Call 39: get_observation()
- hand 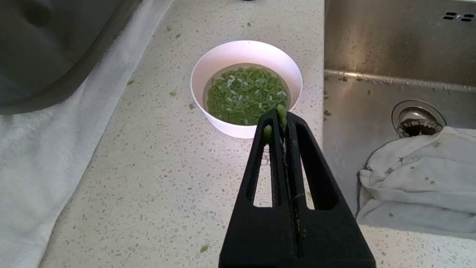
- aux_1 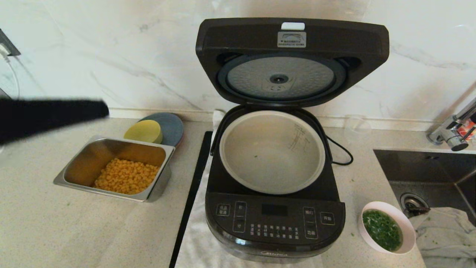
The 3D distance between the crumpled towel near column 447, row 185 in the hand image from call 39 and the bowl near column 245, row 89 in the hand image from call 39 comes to 40.4 cm.
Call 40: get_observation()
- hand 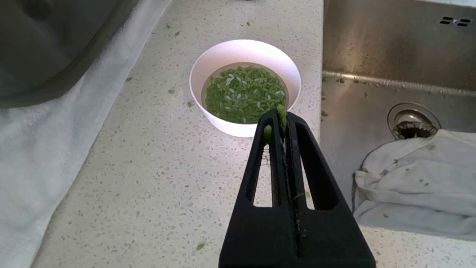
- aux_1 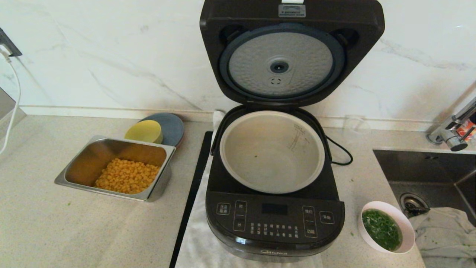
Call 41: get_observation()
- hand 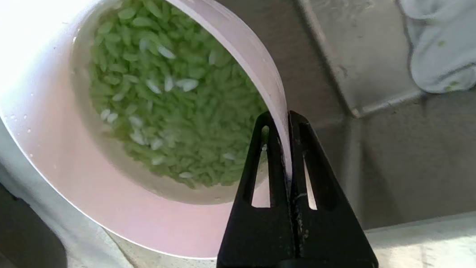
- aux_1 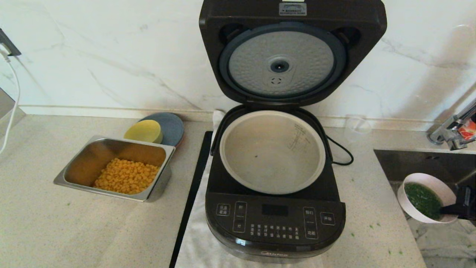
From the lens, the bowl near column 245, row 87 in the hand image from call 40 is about 32.4 cm away.
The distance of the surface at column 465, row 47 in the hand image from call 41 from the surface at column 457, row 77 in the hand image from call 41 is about 3.6 cm.
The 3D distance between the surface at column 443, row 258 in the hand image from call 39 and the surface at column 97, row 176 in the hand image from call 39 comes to 36.7 cm.
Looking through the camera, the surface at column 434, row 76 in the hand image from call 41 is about 33.0 cm away.
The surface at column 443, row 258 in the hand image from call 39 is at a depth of 26.2 cm.
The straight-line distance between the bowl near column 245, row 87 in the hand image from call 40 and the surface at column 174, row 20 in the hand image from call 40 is 18.4 cm.
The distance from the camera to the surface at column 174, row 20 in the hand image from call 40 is 42.6 cm.
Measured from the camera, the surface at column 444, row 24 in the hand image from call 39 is 47.3 cm away.
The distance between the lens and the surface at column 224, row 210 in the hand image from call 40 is 30.3 cm.
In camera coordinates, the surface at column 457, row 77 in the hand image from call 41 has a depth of 31.7 cm.
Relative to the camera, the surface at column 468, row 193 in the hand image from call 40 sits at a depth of 47.7 cm.
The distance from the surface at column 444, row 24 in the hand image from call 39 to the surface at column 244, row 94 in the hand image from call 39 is 41.1 cm.
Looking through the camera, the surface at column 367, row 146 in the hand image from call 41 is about 33.9 cm away.
